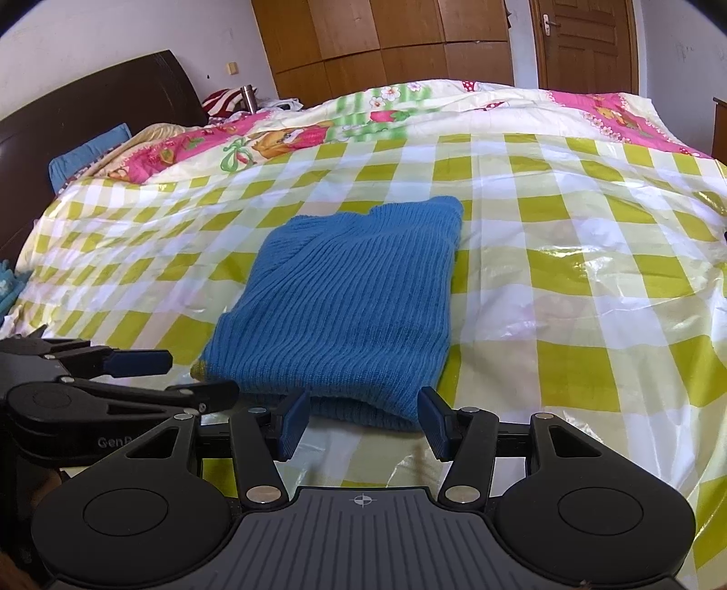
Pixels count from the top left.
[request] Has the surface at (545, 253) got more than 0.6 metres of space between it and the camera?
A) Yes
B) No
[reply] B
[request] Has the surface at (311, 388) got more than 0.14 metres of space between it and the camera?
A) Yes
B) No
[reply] A
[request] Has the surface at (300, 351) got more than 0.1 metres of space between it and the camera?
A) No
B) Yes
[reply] B
